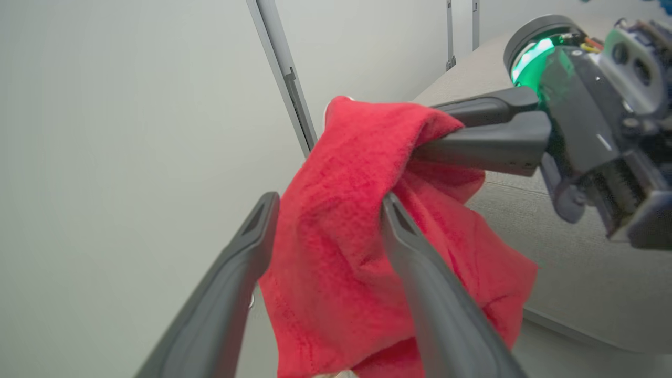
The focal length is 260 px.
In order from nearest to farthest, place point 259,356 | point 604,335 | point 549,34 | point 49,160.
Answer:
point 549,34, point 604,335, point 49,160, point 259,356

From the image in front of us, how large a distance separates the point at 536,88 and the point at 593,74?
3.3cm

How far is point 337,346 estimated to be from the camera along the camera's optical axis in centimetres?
12.0

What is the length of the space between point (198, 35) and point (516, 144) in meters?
0.599

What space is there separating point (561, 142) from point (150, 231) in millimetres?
637

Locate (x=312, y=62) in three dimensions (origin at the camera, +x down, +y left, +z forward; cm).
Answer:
(-33.5, 6.6, 72.5)

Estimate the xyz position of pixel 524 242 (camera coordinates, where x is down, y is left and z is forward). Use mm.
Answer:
(86, -261, 346)

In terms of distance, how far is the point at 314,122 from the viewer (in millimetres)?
780

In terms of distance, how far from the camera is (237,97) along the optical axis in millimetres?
591

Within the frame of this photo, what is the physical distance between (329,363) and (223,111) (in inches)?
22.45

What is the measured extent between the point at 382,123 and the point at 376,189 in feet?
0.104

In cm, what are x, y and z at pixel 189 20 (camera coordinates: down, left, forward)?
(-31.2, 28.5, 48.7)

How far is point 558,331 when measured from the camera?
0.380 m

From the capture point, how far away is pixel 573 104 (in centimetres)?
10.4

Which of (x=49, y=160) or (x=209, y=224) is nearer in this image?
(x=49, y=160)

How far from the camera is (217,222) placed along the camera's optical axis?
24.19 inches

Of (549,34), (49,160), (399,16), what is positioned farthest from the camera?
(399,16)

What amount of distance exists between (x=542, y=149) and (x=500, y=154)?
0.050ft

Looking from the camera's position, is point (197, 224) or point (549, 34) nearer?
point (549, 34)

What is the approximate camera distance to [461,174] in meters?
0.134

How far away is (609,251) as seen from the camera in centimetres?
27.9

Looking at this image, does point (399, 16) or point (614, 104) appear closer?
point (614, 104)

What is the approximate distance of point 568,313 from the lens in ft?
1.132
